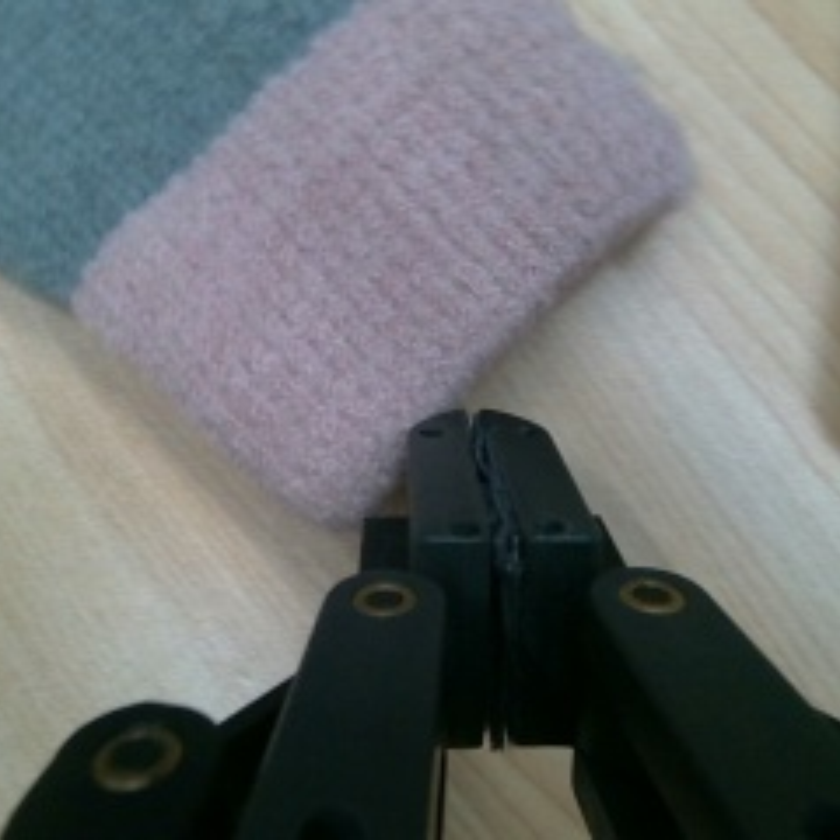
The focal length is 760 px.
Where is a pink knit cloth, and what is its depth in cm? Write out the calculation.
Position in the image: (421, 183)
Opposite edges: (257, 97), (506, 343)
Span in the image = sqrt((506 - 257)**2 + (343 - 97)**2) = 350 px
True span ~ 5.3 cm
Depth = focal length * true span / span in the image = 760 * 5.3 / 350 = 11.5 cm
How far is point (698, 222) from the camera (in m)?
0.122
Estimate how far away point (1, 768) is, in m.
0.109
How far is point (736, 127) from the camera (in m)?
0.124
